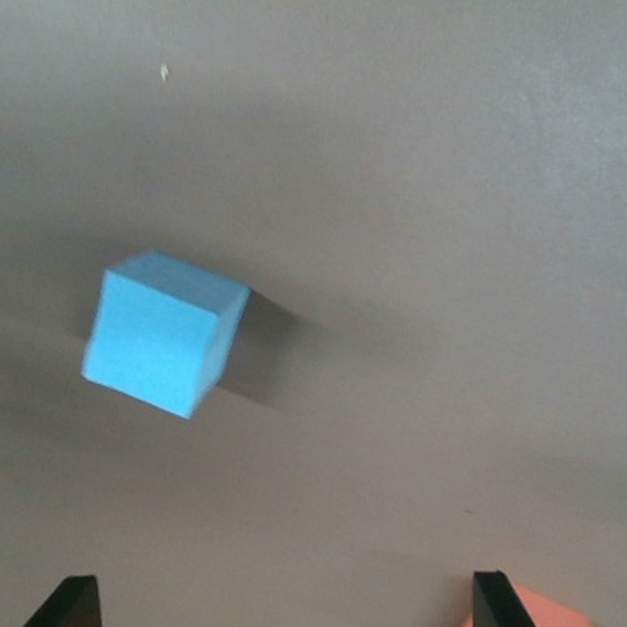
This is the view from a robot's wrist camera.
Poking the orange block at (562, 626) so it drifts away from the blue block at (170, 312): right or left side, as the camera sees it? left
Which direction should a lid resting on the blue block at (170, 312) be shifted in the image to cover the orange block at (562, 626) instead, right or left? right
